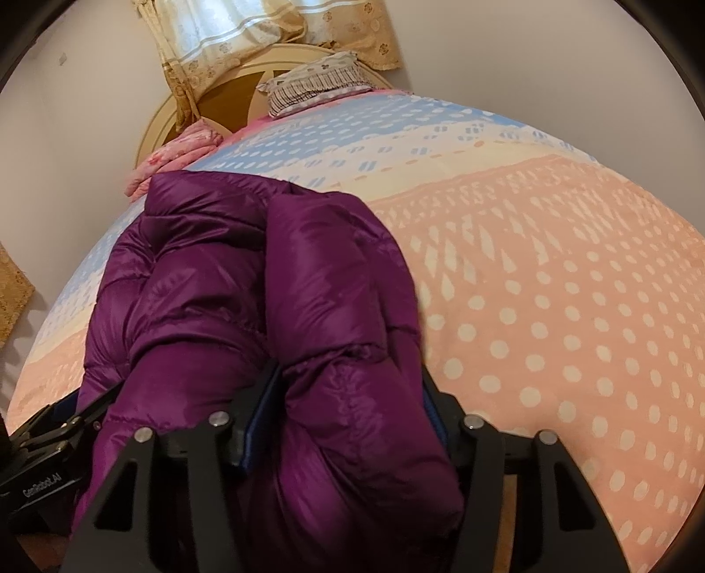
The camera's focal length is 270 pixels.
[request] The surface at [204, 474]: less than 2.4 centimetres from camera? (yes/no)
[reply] no
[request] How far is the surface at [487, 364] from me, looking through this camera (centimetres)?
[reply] 11.5 centimetres
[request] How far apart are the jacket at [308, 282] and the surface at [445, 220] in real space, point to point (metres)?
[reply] 0.145 metres
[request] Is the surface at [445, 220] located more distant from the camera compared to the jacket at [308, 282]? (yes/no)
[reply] yes
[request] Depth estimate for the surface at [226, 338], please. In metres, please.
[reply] 0.109 metres
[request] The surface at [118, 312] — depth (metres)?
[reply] 0.118 metres
